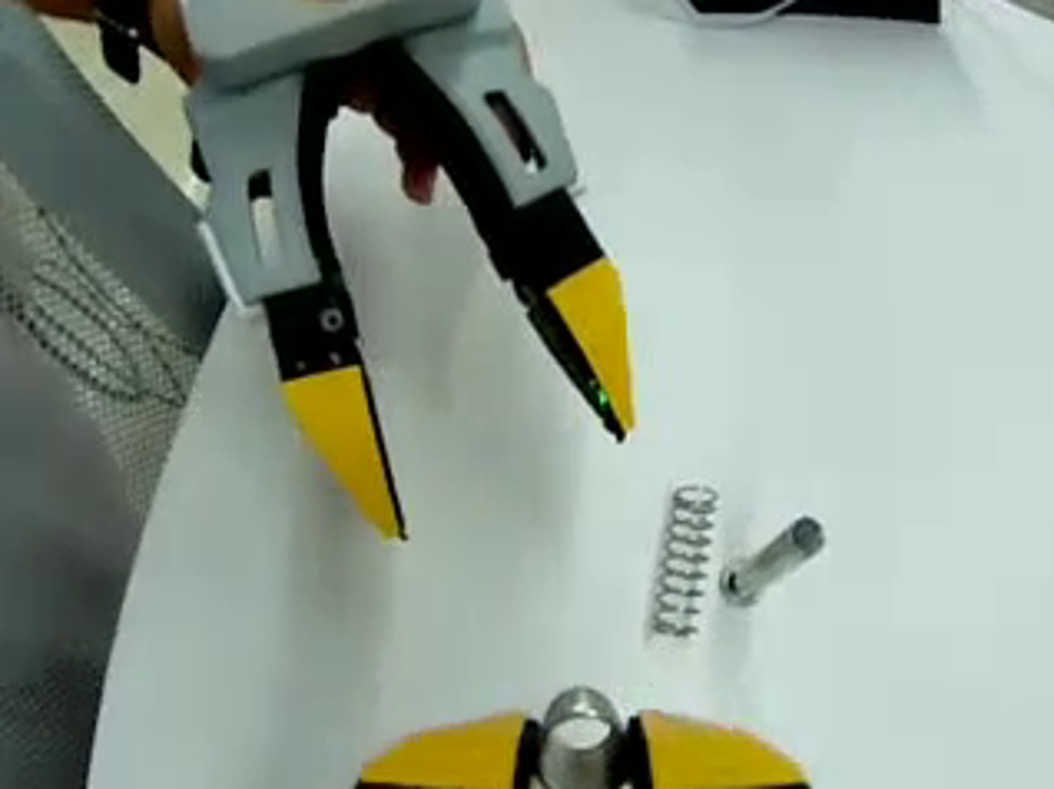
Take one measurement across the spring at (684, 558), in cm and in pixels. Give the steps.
True span: about 5.2 cm
Opposite edges: (676, 633), (693, 485)
Span in the image = sqrt((693 - 676)^2 + (633 - 485)^2) = 149 px
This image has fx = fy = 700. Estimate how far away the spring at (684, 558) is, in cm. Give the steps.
Distance from the camera = focal length * true span / span in the image = 700 * 5.2 / 149 = 24.4 cm
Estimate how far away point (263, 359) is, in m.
0.256
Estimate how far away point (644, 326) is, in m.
0.282
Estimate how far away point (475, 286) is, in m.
0.283
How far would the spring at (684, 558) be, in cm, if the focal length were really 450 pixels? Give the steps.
Distance from the camera = focal length * true span / span in the image = 450 * 5.2 / 149 = 15.7 cm
